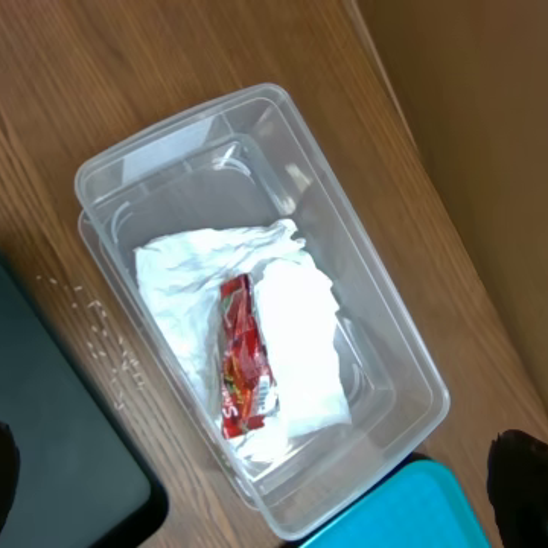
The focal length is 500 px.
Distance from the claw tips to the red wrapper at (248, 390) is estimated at 32.0cm.
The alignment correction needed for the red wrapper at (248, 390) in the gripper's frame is 0.6cm left and 19.3cm down.
